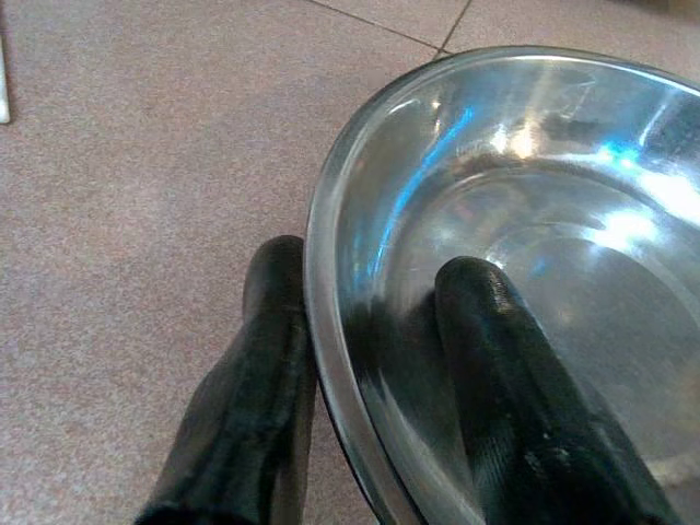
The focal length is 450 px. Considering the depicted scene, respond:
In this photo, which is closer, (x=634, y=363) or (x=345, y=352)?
(x=345, y=352)

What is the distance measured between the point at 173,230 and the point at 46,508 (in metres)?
0.067

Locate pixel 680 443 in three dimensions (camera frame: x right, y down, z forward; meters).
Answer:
(0.080, 0.043, 0.106)

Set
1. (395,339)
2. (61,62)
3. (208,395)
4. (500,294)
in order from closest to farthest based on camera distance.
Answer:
1. (208,395)
2. (500,294)
3. (395,339)
4. (61,62)

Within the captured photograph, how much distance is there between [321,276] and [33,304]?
74 mm

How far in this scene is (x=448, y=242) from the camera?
0.128 m

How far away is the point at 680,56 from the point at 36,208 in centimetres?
27.6

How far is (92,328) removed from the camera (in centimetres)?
10.3

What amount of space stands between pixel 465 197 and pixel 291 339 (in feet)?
0.289

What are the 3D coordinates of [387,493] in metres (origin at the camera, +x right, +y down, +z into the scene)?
(0.005, 0.032, 0.062)

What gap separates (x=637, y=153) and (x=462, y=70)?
0.070 m

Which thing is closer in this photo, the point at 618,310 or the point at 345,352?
the point at 345,352

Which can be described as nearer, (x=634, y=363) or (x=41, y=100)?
(x=634, y=363)

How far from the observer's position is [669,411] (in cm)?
11.0

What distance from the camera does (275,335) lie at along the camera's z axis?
6.9cm

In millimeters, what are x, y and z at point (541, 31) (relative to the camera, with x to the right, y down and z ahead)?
(90, -112, 208)

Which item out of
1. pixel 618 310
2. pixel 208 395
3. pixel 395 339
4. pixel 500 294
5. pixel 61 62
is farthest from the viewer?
pixel 61 62

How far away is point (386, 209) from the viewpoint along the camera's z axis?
12.1cm

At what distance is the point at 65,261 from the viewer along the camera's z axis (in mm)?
111

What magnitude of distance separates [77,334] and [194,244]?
3.5 centimetres

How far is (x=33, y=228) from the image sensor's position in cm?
11.5

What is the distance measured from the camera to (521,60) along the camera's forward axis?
127mm

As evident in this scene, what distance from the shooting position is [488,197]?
14.1 cm
